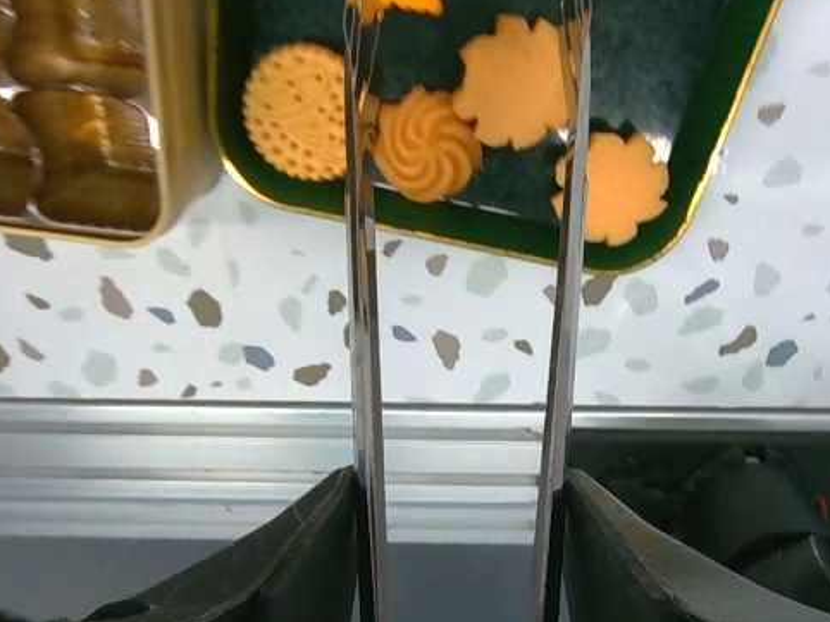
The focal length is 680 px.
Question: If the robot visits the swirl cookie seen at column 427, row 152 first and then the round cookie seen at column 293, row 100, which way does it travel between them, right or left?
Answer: left

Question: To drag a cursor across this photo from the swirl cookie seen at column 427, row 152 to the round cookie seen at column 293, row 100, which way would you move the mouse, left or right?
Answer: left

